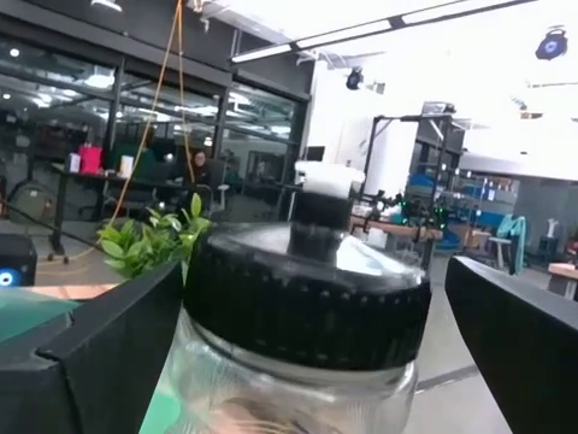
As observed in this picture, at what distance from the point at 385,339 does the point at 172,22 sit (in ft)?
16.185

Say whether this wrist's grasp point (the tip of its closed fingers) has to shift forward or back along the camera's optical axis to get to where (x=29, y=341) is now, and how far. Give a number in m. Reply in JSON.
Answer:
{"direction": "back", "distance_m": 0.046}

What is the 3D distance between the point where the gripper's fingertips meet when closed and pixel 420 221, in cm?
338.7

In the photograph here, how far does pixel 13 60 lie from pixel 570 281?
193.23 inches

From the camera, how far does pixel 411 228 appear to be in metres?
3.113

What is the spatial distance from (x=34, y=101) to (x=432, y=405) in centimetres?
430.8

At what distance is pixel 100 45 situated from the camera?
4.009 metres

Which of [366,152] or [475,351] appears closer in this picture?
[475,351]

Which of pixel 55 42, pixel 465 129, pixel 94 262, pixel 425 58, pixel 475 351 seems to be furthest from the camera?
pixel 465 129

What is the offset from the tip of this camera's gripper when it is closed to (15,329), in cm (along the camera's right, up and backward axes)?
(-29.3, -9.8, -29.0)

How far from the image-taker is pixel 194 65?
4458 mm

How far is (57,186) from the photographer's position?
148.93 inches

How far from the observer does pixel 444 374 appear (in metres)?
2.598

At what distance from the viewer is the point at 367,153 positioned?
4.308 metres

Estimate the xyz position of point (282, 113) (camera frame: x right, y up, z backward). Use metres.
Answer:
(-0.086, 1.324, -5.027)

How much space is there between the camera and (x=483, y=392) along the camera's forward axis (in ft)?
7.996

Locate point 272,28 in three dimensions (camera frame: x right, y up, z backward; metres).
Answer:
(-0.178, 2.062, -4.254)

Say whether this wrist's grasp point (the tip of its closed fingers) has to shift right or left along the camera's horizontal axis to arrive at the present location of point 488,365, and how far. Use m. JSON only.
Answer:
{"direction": "right", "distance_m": 0.036}

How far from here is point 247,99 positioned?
480.9 cm

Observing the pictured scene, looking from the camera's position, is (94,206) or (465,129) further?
(465,129)

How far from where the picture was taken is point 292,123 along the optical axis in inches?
200.57

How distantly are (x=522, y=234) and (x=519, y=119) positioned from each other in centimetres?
133.8

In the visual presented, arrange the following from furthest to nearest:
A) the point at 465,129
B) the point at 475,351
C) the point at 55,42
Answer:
the point at 465,129
the point at 55,42
the point at 475,351

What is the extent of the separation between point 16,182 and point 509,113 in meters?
5.310

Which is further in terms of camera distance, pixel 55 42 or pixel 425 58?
pixel 425 58

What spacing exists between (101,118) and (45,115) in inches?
20.32

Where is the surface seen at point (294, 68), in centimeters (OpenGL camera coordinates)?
(6.8, 190.4, -499.2)
